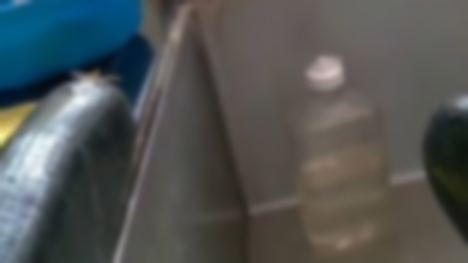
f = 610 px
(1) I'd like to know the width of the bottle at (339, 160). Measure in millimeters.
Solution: About 77 mm.
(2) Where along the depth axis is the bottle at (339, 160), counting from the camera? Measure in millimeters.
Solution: About 495 mm.
